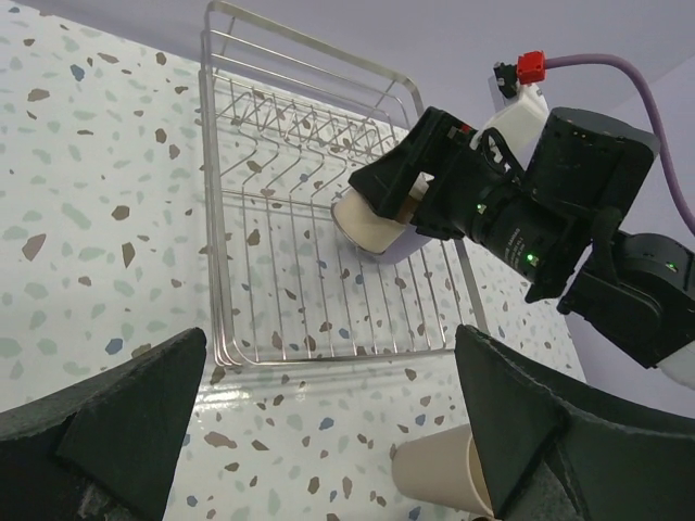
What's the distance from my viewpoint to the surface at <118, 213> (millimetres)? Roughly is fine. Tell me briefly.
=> About 419 millimeters from the camera.
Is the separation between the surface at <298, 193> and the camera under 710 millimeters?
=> yes
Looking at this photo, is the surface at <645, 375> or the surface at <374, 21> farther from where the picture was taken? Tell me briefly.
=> The surface at <645, 375> is deeper.
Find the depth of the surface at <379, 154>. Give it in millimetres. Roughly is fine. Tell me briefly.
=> Around 687 millimeters.
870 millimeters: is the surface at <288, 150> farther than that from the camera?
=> no
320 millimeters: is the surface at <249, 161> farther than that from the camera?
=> yes
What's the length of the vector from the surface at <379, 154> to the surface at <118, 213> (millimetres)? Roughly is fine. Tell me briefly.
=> That's roughly 405 millimeters.
